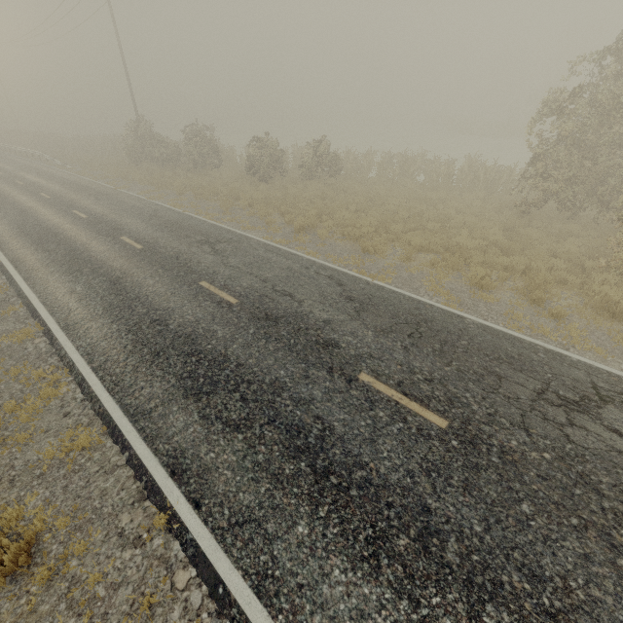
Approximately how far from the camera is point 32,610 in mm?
3650

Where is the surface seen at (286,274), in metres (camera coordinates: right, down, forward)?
(-0.79, -1.16, 9.87)

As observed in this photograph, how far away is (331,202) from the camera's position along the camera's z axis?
56.3 feet

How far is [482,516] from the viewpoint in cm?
412

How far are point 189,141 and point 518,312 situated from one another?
25.3 m

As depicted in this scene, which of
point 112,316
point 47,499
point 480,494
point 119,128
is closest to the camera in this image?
point 480,494

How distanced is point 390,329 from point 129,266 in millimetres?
8811

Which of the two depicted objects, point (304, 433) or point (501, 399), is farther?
point (501, 399)

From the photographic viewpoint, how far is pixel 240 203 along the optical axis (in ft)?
53.4

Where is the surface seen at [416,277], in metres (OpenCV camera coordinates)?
(3.38, -1.09, 10.07)

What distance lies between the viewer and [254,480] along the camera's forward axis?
4.63 m

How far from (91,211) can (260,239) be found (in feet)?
32.2

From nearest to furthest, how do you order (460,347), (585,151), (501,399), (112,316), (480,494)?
(480,494)
(501,399)
(460,347)
(112,316)
(585,151)

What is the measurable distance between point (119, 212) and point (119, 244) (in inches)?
186

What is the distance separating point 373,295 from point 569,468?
547 cm

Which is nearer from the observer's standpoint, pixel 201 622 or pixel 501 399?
pixel 201 622

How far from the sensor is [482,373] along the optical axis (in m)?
6.25

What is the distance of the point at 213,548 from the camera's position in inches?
157

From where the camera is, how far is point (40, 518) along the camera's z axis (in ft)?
14.6

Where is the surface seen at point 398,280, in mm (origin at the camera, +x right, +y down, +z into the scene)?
(2777, -977, 9930)

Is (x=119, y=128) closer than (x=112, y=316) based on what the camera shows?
No

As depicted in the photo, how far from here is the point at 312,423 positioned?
17.5 ft

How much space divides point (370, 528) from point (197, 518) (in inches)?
92.4
